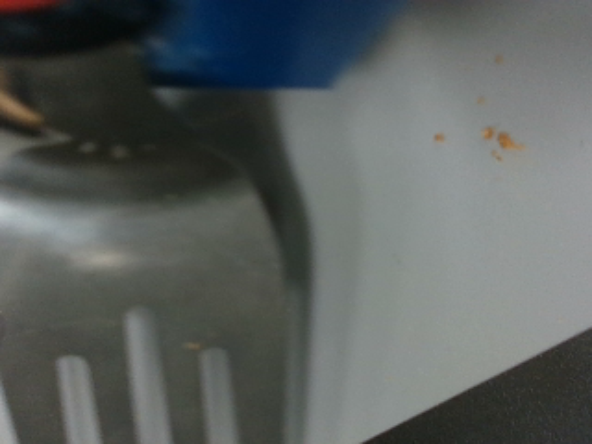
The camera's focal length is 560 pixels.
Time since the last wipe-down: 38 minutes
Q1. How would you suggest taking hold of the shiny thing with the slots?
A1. Grip its narrow neck firmly

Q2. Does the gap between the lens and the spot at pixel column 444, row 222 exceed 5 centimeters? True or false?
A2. true

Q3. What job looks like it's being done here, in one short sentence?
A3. A slotted metal utensil seems to be being moved over a pale surface with crumbs on it.

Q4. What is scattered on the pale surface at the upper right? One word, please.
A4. Crumbs

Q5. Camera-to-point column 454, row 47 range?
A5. 8.2 centimeters

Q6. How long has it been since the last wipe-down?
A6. 38 minutes

